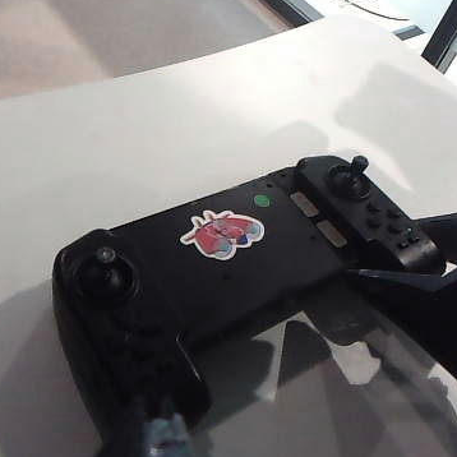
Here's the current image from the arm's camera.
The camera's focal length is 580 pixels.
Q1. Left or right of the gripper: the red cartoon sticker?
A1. right

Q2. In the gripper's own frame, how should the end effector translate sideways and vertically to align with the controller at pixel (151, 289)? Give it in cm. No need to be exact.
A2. left: 2 cm; down: 10 cm

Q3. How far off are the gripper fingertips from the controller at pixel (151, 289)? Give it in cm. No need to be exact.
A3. 19 cm

